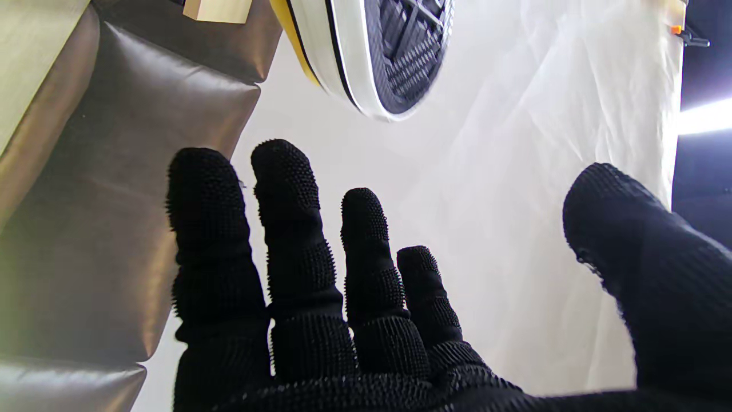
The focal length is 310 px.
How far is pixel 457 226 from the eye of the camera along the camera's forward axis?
55.6 cm

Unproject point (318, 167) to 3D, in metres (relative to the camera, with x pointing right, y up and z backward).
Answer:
(-0.085, 0.055, -0.484)

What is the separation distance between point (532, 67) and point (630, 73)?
361mm

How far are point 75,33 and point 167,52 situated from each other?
0.103m

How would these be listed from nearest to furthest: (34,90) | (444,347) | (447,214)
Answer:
1. (444,347)
2. (34,90)
3. (447,214)

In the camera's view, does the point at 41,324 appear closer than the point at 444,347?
No

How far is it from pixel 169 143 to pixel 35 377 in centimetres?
32.5

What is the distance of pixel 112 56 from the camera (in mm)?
404

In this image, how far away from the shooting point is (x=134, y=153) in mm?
417

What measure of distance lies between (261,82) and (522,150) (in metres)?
0.490

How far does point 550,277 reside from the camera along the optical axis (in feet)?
2.009

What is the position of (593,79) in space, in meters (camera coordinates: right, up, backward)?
(0.507, 0.284, -0.715)

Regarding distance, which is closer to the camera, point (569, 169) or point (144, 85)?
point (144, 85)

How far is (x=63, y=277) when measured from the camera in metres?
0.387

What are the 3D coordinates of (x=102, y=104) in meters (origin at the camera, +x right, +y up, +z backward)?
(-0.355, 0.129, -0.403)

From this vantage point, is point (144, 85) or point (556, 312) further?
point (556, 312)

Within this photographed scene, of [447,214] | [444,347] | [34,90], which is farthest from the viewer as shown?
[447,214]

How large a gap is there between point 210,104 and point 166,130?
0.228 ft

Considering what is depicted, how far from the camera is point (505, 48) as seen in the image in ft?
2.029

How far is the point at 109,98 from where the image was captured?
1.328ft

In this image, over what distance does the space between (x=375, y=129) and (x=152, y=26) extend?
33.7 cm

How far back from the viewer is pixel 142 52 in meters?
0.414

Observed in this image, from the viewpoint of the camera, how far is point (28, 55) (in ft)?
1.110
